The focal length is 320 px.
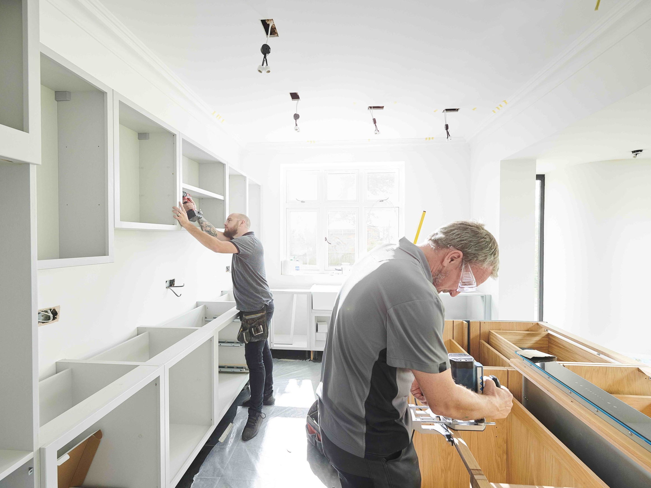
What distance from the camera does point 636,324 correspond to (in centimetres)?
348

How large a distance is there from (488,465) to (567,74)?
8.27ft

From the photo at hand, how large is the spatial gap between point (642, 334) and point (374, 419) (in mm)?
4084

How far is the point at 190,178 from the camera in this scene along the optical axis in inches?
108

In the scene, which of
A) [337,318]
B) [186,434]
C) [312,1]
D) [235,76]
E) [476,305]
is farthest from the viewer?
[476,305]

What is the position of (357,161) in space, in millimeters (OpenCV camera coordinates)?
(416, -1107, 4298)

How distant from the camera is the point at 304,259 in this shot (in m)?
4.64

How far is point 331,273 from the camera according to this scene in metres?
4.57

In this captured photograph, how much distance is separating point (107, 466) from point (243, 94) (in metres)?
2.68

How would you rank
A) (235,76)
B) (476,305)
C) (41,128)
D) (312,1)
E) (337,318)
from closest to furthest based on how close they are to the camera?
(337,318)
(41,128)
(312,1)
(235,76)
(476,305)

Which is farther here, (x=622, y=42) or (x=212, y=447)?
(x=212, y=447)

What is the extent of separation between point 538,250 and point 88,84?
4.77 meters

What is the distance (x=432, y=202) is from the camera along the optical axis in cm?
424

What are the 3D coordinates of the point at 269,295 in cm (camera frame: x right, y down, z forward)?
(-46, 42, 259)

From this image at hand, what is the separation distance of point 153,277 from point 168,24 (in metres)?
1.63

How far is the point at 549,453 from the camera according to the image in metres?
1.27

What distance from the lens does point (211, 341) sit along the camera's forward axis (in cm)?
210

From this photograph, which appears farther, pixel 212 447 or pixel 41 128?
pixel 212 447

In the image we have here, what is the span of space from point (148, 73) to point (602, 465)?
3.25m

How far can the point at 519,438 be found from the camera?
1500 mm

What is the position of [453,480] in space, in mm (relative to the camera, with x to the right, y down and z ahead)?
(633, 1172, 1592)

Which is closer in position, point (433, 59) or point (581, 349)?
point (581, 349)

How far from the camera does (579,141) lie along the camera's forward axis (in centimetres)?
265
